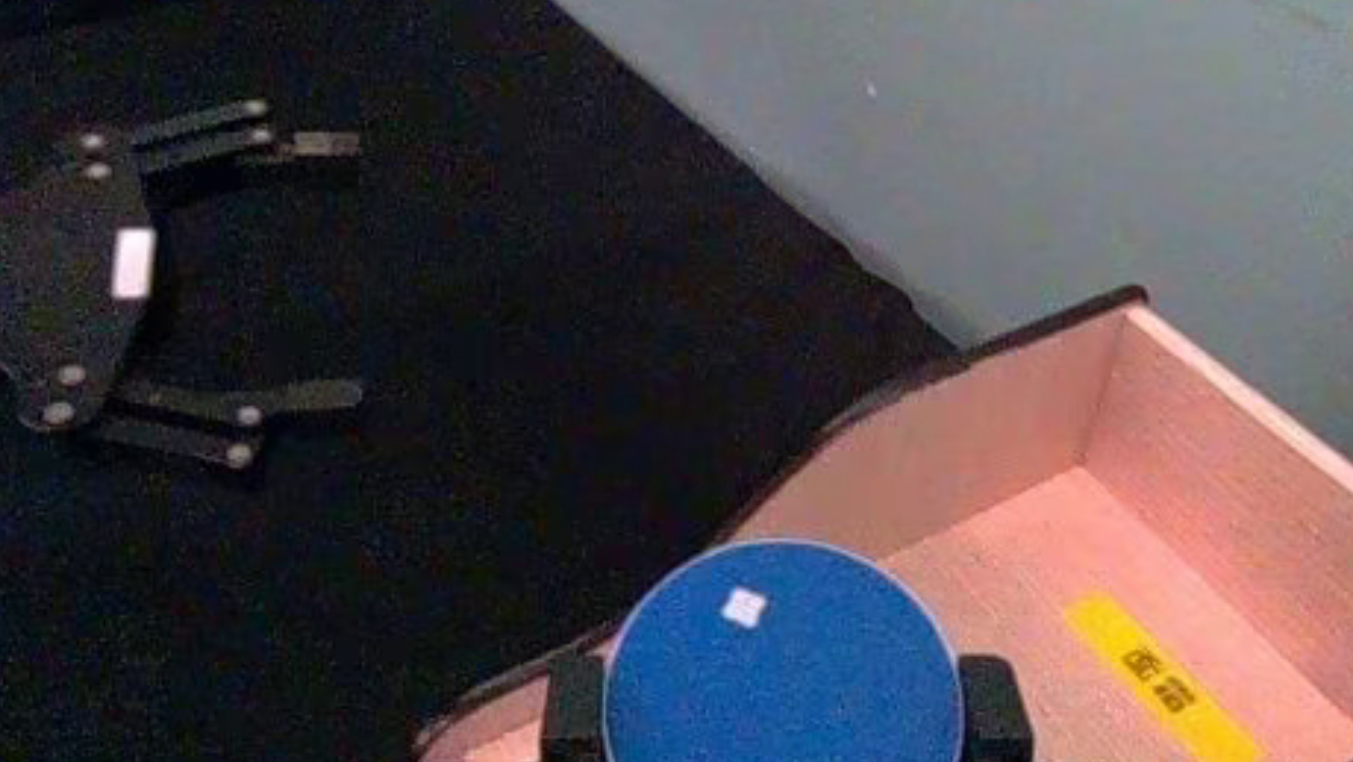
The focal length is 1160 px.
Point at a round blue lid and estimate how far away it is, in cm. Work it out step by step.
Location: (783, 716)
Edges: (607, 714), (960, 714)
Span in pixels = 960 − 607 = 353 px
Actual span ≈ 4.6 cm
Depth = focal length × actual span / span in pixels = 1160 × 4.6 / 353 = 15.1 cm
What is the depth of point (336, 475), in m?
0.417
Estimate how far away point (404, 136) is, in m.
0.594
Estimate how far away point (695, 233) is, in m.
0.530
